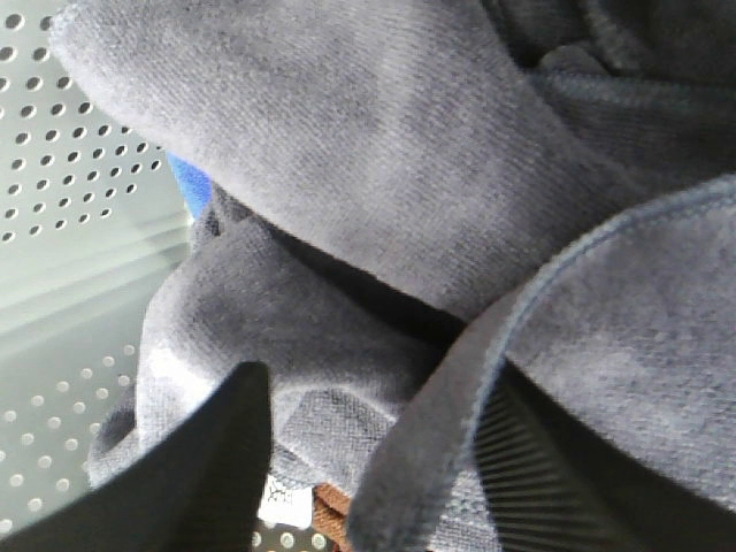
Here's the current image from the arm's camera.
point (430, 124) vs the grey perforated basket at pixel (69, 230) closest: point (430, 124)
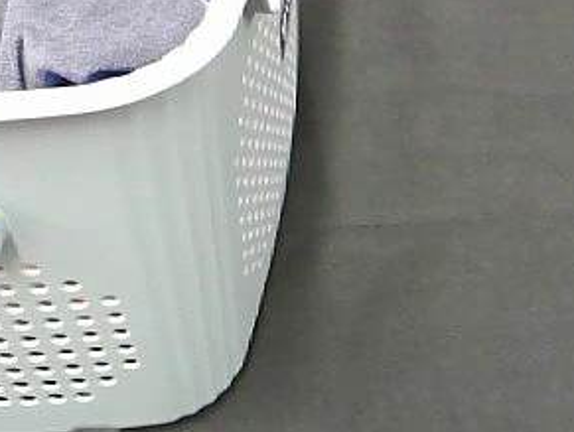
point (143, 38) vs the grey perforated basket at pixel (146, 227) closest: the grey perforated basket at pixel (146, 227)
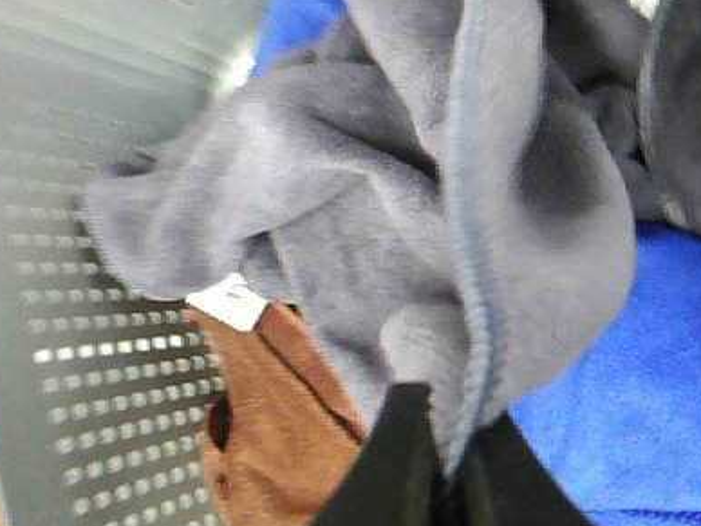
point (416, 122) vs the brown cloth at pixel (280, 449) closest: point (416, 122)
